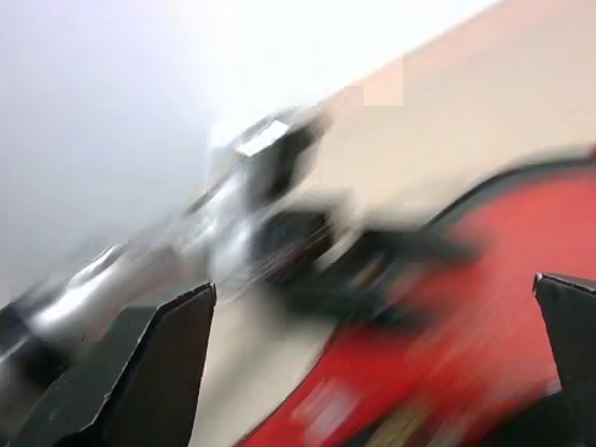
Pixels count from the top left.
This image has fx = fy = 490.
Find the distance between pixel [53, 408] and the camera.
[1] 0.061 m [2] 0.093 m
[1]

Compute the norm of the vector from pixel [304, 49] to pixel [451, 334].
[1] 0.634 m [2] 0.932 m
[1]

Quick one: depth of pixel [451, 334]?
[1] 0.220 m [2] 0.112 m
[1]

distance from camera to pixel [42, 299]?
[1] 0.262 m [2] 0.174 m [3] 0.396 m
[1]

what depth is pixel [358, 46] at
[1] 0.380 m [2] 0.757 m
[2]

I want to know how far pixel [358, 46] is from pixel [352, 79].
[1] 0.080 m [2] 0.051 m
[2]

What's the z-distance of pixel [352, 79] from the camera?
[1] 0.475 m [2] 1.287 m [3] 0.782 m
[3]

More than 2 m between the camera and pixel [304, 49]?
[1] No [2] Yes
[1]

